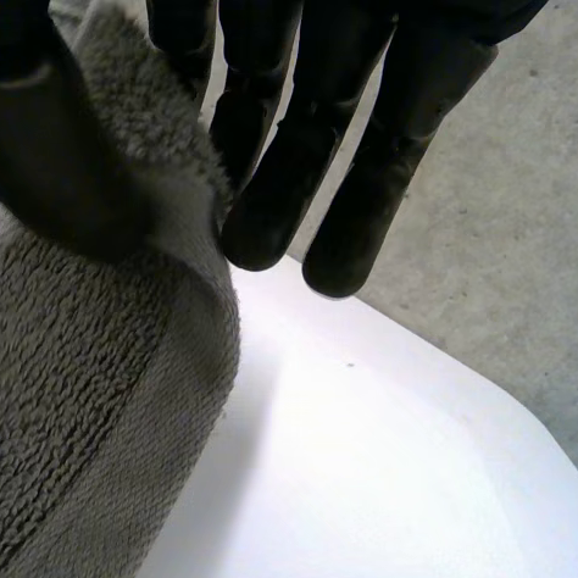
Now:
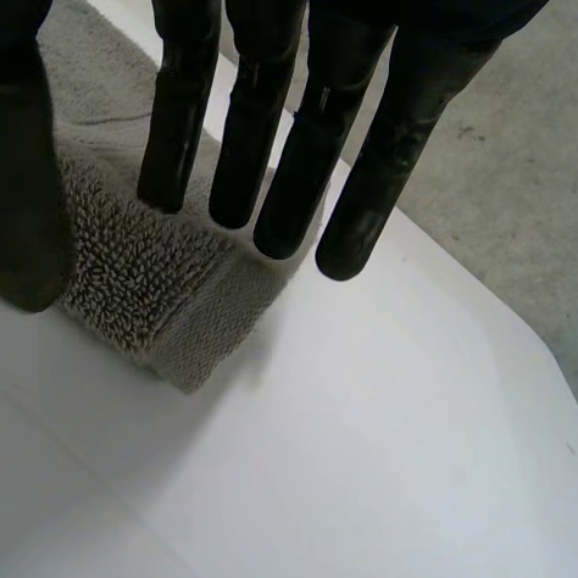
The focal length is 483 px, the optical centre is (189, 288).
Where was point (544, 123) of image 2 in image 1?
[467, 171]
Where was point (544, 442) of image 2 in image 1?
out of view
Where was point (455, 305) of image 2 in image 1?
[424, 406]
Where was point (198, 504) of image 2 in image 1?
out of view
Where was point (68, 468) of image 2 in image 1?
out of view
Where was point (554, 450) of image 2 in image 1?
out of view
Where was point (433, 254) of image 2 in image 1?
[383, 334]
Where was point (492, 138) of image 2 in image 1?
[416, 194]
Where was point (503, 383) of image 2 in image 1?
[515, 522]
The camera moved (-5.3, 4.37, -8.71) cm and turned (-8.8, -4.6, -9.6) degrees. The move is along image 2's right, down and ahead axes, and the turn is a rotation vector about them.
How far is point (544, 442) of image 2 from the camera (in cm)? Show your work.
Match in image 1: out of view, so can't triangulate
Depth ~ 31.4 cm
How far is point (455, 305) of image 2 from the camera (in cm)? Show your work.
Match in image 1: (424, 406)
Lens distortion: small
Without the rotation = (424, 406) rotated by (8.8, 4.6, 9.6) degrees = (448, 374)
Disparity in y = 374 - 305 = 69 px
Pixels from centre = 374 - 288 = 86 px
Depth = (focal length * move down - pixels from centre * move ahead) / disparity = (483 * 4.37 - 86 * (-8.71)) / 69 = (2110.71 - (-749.06)) / 69 = 2859.77 / 69 = 41.4 cm
